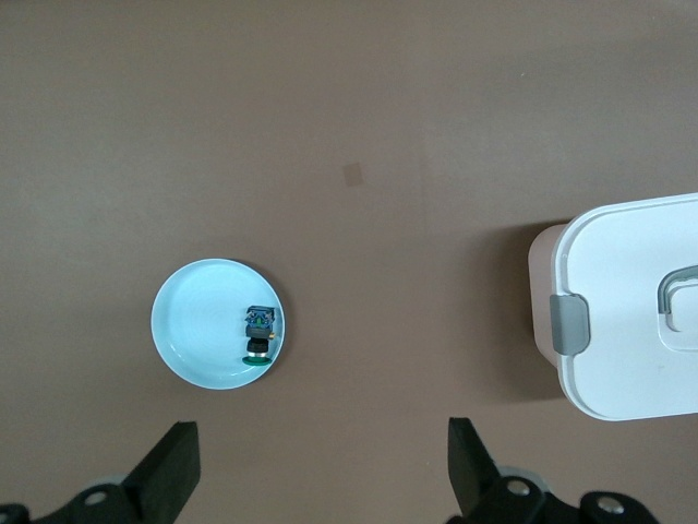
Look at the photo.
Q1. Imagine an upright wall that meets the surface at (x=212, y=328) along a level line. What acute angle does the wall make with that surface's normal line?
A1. About 1 degree

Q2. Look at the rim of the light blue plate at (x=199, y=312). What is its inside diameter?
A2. About 17 cm

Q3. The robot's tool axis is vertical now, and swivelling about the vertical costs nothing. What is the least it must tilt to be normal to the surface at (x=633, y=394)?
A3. About 2 degrees

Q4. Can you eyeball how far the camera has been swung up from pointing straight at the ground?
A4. About 5 degrees

